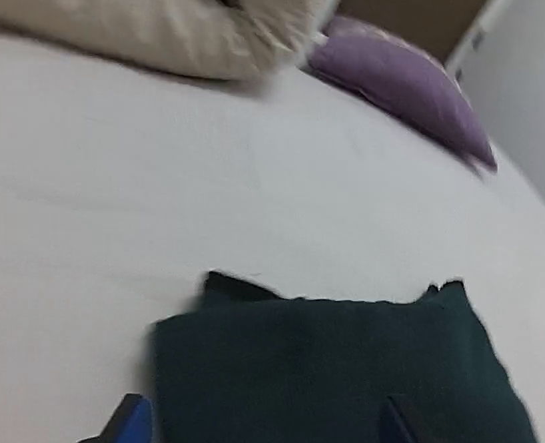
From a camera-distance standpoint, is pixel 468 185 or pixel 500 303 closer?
pixel 500 303

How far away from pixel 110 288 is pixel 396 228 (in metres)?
0.299

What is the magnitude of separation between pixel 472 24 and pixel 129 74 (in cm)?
311.9

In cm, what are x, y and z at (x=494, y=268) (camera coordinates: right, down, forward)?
(28.6, 5.0, 47.1)

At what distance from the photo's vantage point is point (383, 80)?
0.730 meters

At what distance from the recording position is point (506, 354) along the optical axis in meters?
0.341

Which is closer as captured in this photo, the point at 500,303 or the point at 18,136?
the point at 18,136

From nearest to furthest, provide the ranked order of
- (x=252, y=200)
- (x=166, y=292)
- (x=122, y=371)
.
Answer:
(x=122, y=371) < (x=166, y=292) < (x=252, y=200)

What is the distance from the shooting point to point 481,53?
2643 mm

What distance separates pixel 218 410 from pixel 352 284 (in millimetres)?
168

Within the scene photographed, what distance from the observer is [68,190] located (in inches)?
9.92

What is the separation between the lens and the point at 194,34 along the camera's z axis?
42.7 centimetres

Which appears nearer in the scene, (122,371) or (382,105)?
(122,371)

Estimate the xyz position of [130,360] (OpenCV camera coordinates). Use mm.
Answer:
(-71, 67, 186)

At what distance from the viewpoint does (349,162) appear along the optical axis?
486mm

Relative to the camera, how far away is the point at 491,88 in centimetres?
247.2

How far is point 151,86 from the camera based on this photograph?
419 mm

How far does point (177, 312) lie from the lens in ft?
0.725

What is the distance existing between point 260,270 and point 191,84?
0.286 metres

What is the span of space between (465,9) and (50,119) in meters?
3.213

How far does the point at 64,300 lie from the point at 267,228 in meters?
0.164

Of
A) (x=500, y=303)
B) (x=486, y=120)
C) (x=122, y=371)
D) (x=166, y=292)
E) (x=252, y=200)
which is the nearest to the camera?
(x=122, y=371)

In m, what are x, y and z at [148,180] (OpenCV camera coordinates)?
(-0.091, -0.032, 0.296)
